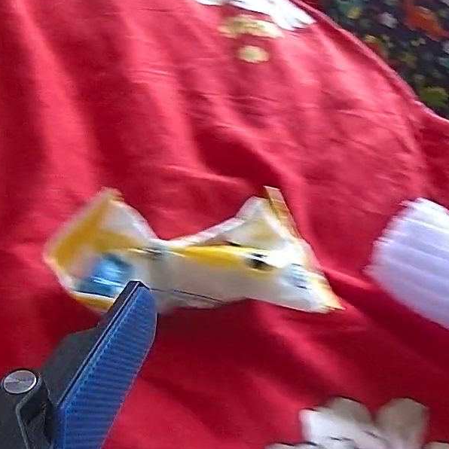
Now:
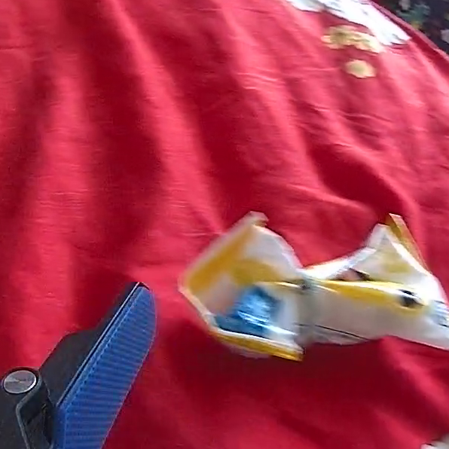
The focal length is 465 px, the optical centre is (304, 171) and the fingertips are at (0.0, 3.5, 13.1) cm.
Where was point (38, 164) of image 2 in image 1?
out of view
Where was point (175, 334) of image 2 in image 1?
[44, 299]
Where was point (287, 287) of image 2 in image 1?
[138, 253]
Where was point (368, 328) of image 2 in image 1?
[222, 290]
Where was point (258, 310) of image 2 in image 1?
[110, 274]
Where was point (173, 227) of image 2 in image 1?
[53, 209]
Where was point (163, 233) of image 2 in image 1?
[43, 215]
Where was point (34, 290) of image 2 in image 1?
out of view
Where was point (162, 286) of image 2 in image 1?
[35, 259]
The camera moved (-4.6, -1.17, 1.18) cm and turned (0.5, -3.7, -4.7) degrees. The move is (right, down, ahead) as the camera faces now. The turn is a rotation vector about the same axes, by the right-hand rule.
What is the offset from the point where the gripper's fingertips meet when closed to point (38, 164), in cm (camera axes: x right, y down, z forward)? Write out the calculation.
Match in image 1: out of view, so can't triangulate
Depth ≈ 16.7 cm
Right of the camera ≈ -10.9 cm
Down from the camera ≈ -0.3 cm
Offset = (right, down, depth) - fingertips = (-10.9, -0.3, 16.7) - (0.0, 3.5, 13.1) = (-10.9, -3.8, 3.6) cm
Between the fingers? no
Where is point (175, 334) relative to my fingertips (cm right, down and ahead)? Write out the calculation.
Match in image 1: (44, 299)
Lens distortion: too large to triangulate
Depth ≈ 13.8 cm
Right of the camera ≈ -4.1 cm
Down from the camera ≈ 5.2 cm
Offset = (right, down, depth) - fingertips = (-4.1, 5.2, 13.8) - (0.0, 3.5, 13.1) = (-4.1, 1.7, 0.7) cm
Between the fingers? no
